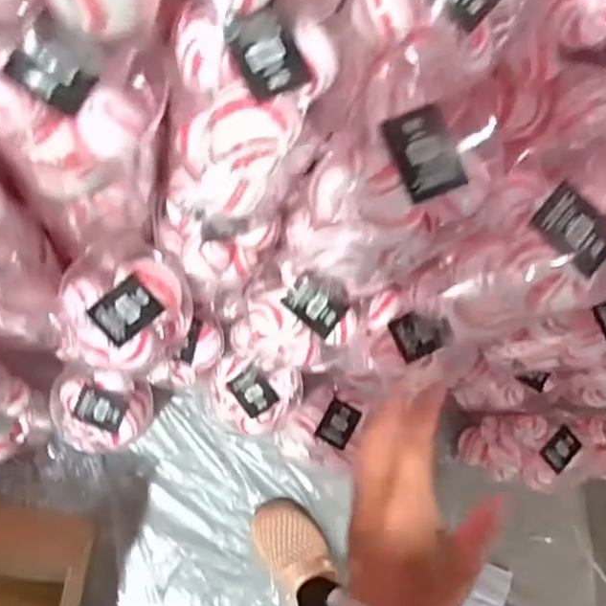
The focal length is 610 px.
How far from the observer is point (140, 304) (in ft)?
2.014

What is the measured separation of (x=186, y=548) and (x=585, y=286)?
0.773m

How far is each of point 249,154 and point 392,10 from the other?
6.01 inches

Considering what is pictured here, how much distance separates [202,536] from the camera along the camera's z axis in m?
0.982

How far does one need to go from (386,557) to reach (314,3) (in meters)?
0.372

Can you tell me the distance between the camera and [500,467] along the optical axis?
3.344ft

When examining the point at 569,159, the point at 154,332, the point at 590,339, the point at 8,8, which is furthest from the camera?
the point at 590,339

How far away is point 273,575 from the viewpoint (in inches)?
39.51

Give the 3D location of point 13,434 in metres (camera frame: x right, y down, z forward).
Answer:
(-0.390, 0.178, 0.799)

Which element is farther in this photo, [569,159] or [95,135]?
[569,159]

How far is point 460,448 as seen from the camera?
1.110m

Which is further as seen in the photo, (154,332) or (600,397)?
(600,397)

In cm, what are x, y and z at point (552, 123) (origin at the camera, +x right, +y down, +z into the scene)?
(20.6, -14.5, 53.8)

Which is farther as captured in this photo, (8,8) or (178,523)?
(178,523)

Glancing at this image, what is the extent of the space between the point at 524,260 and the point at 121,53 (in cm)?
32.0

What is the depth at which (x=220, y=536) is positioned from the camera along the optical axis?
0.987 metres

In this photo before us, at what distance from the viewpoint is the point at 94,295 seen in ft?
1.984

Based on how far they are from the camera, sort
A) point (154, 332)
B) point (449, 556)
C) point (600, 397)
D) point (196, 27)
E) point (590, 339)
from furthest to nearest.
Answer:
point (600, 397)
point (590, 339)
point (154, 332)
point (196, 27)
point (449, 556)

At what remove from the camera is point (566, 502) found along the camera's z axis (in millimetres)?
1137

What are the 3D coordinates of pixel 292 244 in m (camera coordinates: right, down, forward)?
(-0.011, -0.056, 0.637)

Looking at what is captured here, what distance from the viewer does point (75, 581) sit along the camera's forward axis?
36.18 inches

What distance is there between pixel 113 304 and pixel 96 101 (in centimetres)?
23.6

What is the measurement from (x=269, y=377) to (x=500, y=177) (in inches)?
17.95
